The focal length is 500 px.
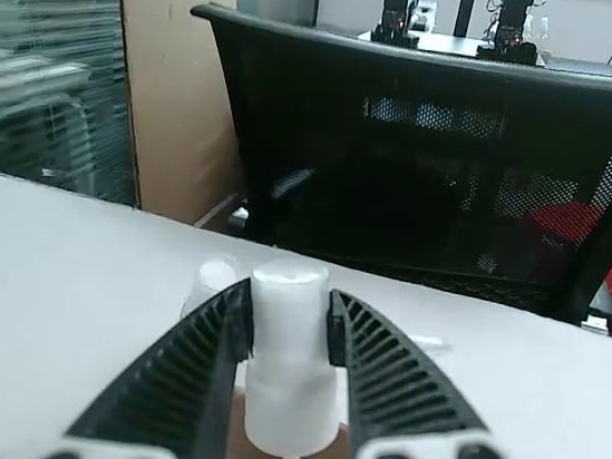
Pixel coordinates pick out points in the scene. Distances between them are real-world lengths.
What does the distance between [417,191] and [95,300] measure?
0.352 meters

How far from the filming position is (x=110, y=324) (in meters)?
0.385

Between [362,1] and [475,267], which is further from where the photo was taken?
[362,1]

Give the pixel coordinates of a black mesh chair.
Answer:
[470, 184]

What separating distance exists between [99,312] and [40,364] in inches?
2.39

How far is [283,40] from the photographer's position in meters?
0.491

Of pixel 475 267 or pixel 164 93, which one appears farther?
pixel 164 93

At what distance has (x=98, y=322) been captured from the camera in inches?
15.21

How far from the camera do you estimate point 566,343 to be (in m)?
0.413

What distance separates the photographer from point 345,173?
1.908 ft

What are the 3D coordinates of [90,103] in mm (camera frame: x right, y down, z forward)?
(-412, -242, 953)

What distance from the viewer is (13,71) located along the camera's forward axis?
0.799m

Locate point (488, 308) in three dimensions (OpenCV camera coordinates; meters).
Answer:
(0.157, 0.068, 0.445)

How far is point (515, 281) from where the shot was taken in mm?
590

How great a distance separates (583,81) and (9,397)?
494 mm

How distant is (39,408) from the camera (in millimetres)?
318

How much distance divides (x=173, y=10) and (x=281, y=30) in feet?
1.901

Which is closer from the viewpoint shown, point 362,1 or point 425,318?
point 425,318
